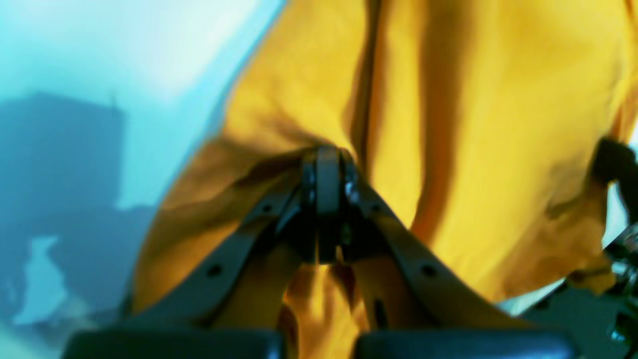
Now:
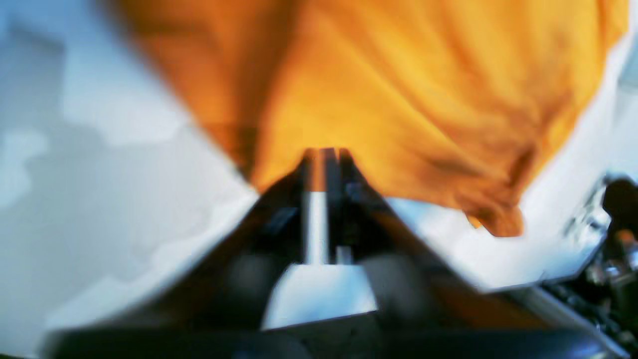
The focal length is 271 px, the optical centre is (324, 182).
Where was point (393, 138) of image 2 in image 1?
[517, 154]
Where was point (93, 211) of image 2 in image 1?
out of view
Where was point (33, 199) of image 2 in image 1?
out of view
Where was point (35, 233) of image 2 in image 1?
out of view
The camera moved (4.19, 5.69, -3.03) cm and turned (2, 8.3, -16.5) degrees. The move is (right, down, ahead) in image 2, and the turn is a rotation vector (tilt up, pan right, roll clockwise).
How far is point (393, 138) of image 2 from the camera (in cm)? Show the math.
Same point in image 1: (517, 154)
Lens distortion: small
Corrected for the turn = (517, 154) rotated by (-2, -8.3, 16.5) degrees = (462, 211)
Shift in y = 211 − 138 = 73 px
Pixels from centre = 211 − 182 = 29 px
Depth = (focal length × move down − pixels from centre × move ahead) ÷ shift = (271 × 5.69 − 29 × (-3.03)) ÷ 73 = (1541.99 − (-87.87)) ÷ 73 = 1629.86 ÷ 73 = 22.3 cm
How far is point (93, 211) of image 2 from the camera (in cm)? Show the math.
Same point in image 1: out of view, so can't triangulate
Estimated depth ≈ 14.5 cm
